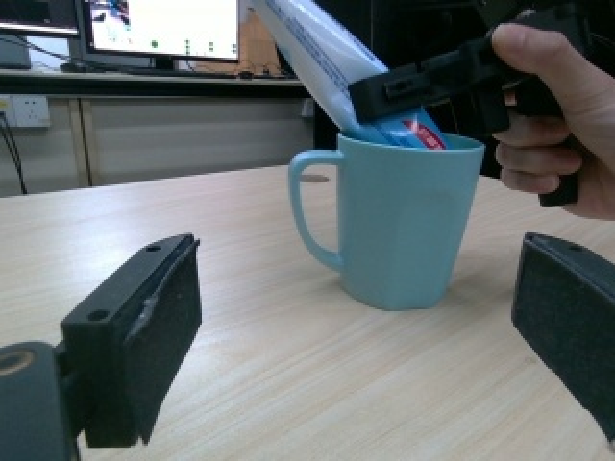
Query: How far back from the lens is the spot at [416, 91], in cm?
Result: Close to 22.8 centimeters.
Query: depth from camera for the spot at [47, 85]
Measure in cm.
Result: It's 101.8 centimeters away.
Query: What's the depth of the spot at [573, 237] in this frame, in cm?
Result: Maybe 39.3 centimeters.
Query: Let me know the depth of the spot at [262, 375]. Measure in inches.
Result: Its depth is about 7.8 inches.
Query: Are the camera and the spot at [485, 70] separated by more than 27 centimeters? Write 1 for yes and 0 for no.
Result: 0
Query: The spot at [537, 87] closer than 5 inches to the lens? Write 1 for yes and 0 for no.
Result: 0
